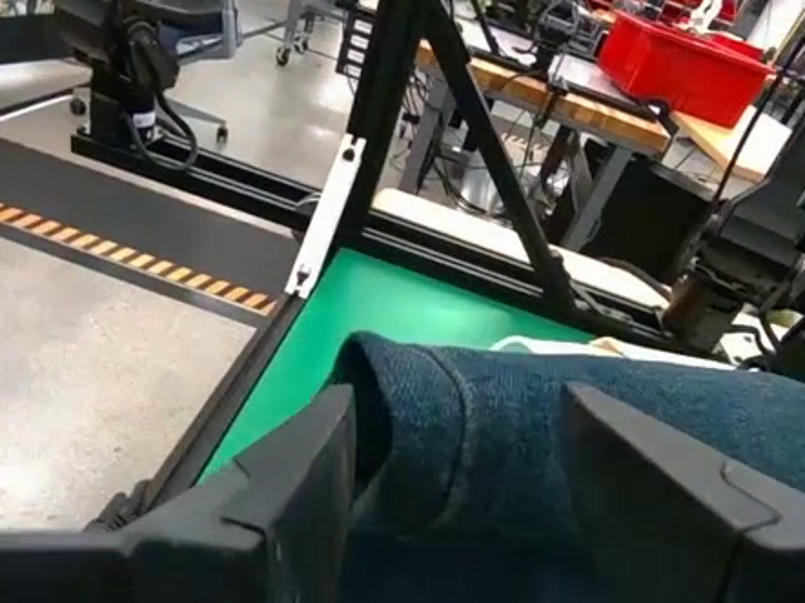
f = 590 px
How far should the end effector advance along its axis to be level with the leg @ (441, 403)?
approx. 0.040 m
